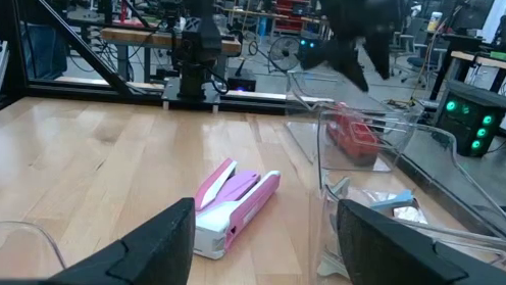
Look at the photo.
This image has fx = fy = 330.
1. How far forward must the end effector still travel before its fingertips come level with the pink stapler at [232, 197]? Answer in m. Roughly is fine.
0.23 meters
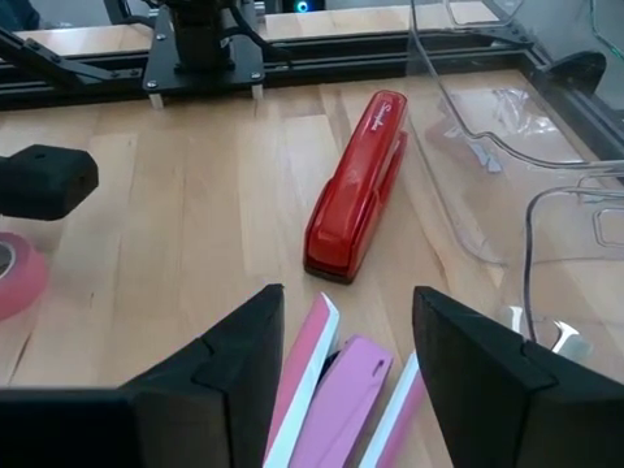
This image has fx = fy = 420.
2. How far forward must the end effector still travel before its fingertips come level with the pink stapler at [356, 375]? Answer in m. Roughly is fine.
0.09 meters
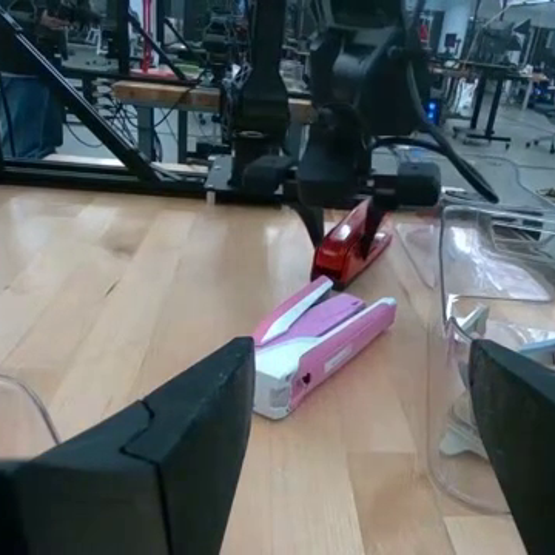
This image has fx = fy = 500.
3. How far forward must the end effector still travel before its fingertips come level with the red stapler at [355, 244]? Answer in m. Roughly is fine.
0.40 meters
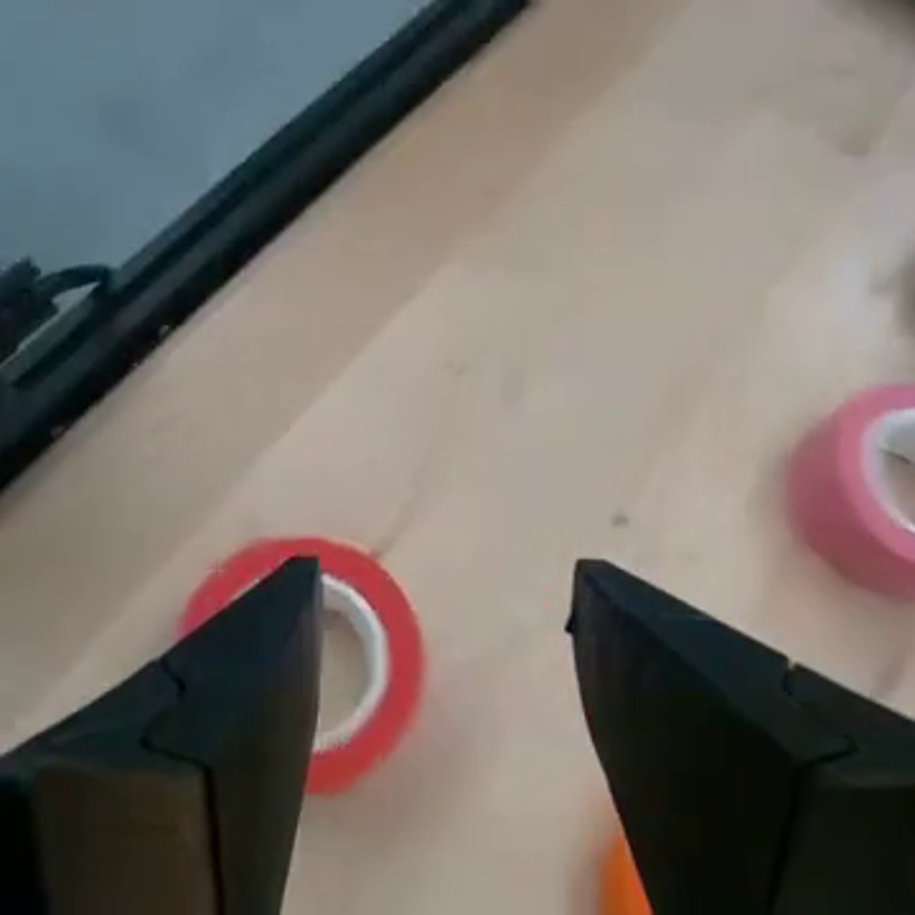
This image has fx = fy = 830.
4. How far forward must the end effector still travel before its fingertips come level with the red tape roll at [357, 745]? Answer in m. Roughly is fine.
0.06 meters
